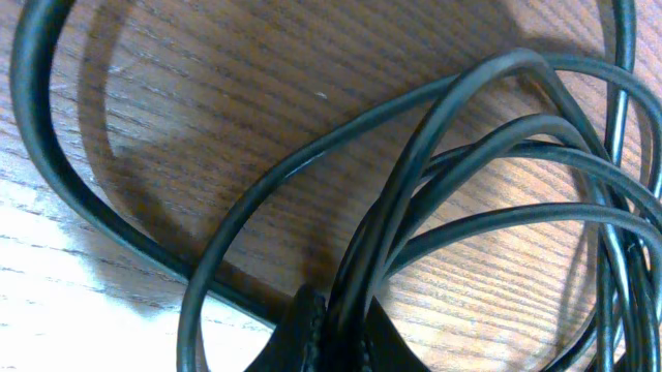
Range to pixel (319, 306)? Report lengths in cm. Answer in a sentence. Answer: The estimated depth of pixel (319, 306) from the camera is 8.4 cm.
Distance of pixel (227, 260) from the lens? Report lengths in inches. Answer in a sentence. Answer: The distance from the camera to pixel (227, 260) is 3.5 in.
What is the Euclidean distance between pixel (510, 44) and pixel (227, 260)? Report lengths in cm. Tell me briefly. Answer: Straight-line distance, pixel (510, 44) to pixel (227, 260): 9.9 cm.
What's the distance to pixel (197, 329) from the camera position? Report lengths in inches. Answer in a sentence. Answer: Relative to the camera, pixel (197, 329) sits at a depth of 3.4 in.
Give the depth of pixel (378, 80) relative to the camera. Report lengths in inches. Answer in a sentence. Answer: Pixel (378, 80) sits 3.4 in from the camera.
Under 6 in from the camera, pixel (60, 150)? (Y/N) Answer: Y
